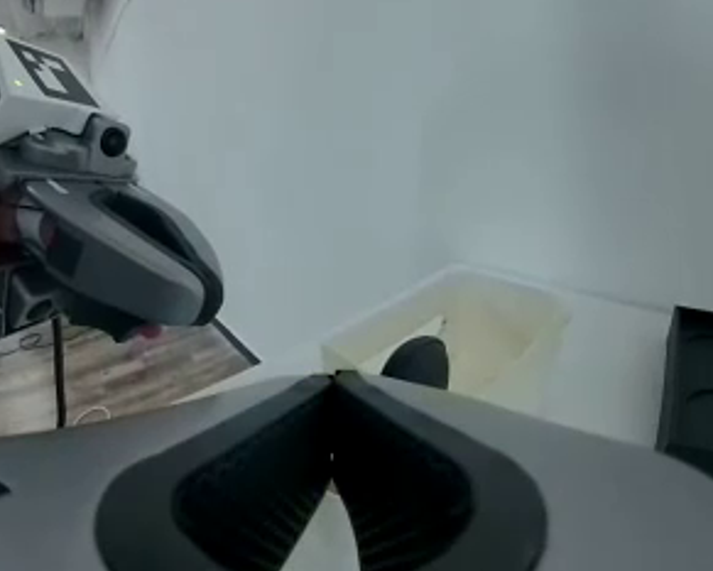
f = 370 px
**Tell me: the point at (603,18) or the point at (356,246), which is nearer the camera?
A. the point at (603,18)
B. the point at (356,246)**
A. the point at (603,18)

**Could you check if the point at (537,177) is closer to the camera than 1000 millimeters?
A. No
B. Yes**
B. Yes

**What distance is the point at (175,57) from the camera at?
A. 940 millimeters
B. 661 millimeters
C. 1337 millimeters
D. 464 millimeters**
C. 1337 millimeters

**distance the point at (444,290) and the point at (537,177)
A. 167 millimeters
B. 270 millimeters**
B. 270 millimeters

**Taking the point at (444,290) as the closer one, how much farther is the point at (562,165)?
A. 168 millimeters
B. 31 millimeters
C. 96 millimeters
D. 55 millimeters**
C. 96 millimeters

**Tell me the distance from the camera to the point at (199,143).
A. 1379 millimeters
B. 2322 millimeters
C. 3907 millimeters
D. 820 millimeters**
A. 1379 millimeters

